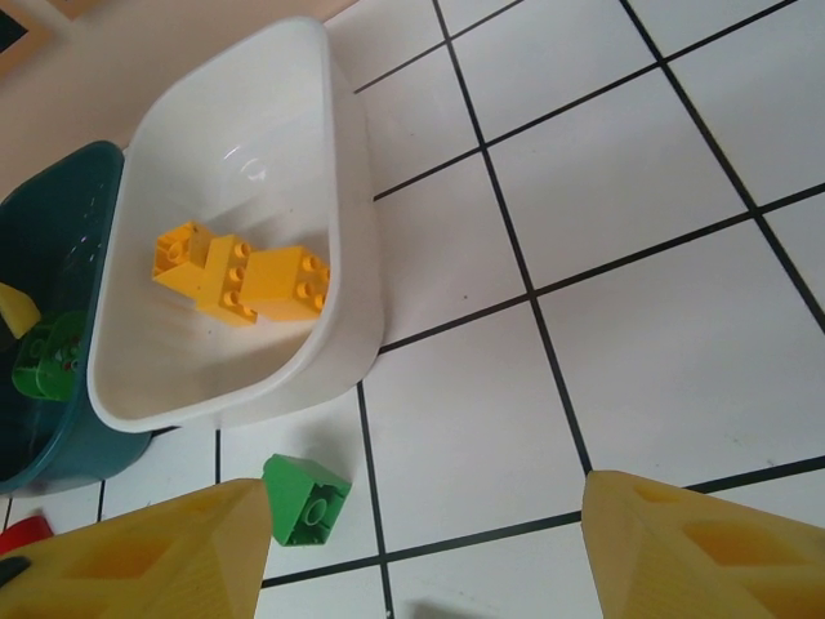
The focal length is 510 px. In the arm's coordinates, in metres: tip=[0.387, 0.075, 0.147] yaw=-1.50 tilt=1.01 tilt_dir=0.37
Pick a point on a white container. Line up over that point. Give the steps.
White container: at (250, 148)
Going straight down, the gripper lands at: (570, 539)
Offset right in the picture ≈ -0.188 m
Offset up in the picture ≈ 0.275 m
Picture right, in the arm's axes = (cos(yaw), sin(yaw)) = (cos(-1.50), sin(-1.50)) = (0.071, -0.997)
Picture up, in the arm's axes = (-sin(yaw), cos(yaw)) = (0.997, 0.071)
Move = offset right × picture right + offset up × picture up = -0.188 × (0.071, -0.997) + 0.275 × (0.997, 0.071) = (0.261, 0.207) m
New position = tip + move = (0.387, 0.075) + (0.261, 0.207) = (0.648, 0.282) m
Length of the move = √(0.261² + 0.207²) = 0.333 m
Lined up already (within 0.02 m)? 0.333 ≥ 0.02, so no
